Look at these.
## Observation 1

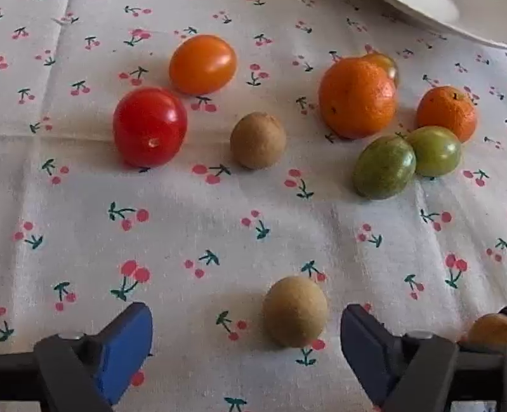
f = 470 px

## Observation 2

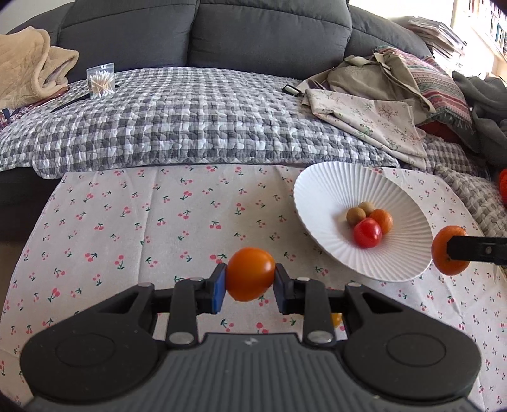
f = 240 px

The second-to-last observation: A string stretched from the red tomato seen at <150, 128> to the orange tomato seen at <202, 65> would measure 5.8 centimeters.
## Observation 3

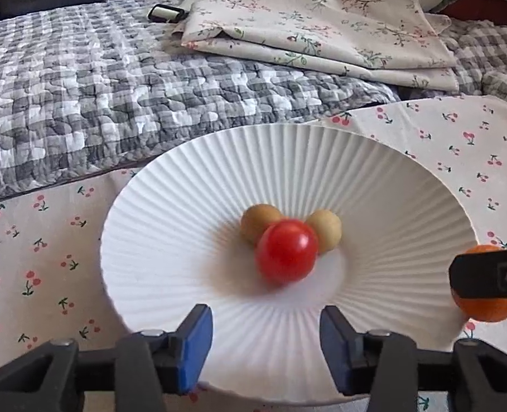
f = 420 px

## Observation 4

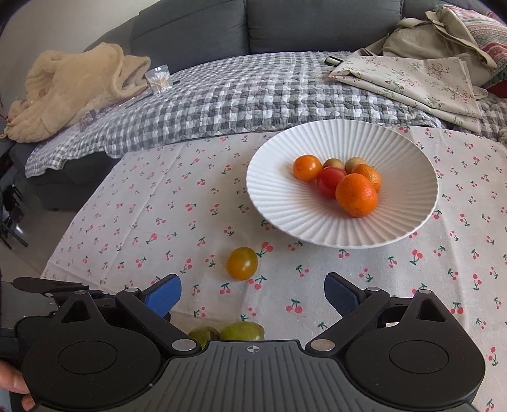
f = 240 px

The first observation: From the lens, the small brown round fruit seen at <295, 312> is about 17.7 centimeters away.
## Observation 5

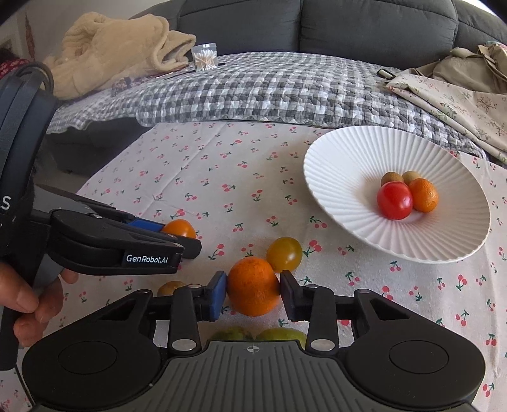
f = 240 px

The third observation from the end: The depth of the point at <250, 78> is 37.9 centimeters.
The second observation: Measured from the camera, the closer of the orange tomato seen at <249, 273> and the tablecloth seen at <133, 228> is the orange tomato.
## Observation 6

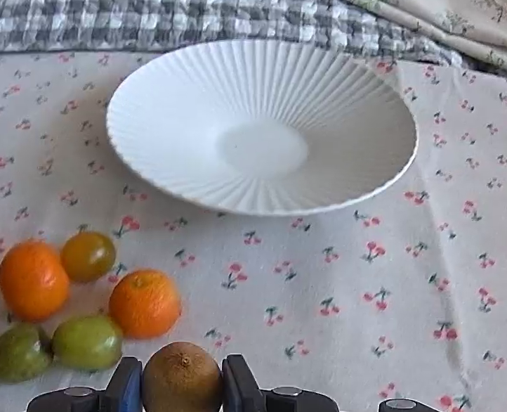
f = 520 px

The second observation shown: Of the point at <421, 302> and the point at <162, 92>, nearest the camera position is the point at <421, 302>.
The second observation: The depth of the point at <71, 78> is 59.4 centimeters.
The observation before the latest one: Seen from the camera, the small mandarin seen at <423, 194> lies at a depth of 19.0 centimeters.
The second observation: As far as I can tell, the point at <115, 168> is 34.1 centimeters from the camera.
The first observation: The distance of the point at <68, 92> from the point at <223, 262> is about 12.7 centimeters.
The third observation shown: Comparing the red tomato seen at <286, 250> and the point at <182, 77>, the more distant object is the point at <182, 77>.
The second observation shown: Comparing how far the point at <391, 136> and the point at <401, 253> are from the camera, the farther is the point at <391, 136>.
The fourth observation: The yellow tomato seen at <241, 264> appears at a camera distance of 21.1 centimeters.
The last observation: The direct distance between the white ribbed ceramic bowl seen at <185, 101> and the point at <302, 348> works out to 21.7 centimeters.
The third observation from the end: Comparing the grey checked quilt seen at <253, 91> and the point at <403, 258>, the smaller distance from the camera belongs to the point at <403, 258>.
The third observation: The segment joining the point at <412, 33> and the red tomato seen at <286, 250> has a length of 37.6 centimeters.
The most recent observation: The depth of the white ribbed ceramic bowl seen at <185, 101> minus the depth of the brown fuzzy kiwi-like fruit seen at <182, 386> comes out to 27.6 centimeters.
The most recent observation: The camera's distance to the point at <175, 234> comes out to 32.3 centimeters.
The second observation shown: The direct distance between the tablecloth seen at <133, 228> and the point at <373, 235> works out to 30.0 centimeters.
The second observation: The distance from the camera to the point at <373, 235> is 26.7 centimeters.
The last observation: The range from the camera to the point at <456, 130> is 42.7 centimeters.
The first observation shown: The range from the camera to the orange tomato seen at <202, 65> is 23.9 centimeters.
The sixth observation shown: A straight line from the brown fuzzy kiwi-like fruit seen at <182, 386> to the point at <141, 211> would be 22.5 centimeters long.
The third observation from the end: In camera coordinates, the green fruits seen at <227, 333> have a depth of 16.9 centimeters.
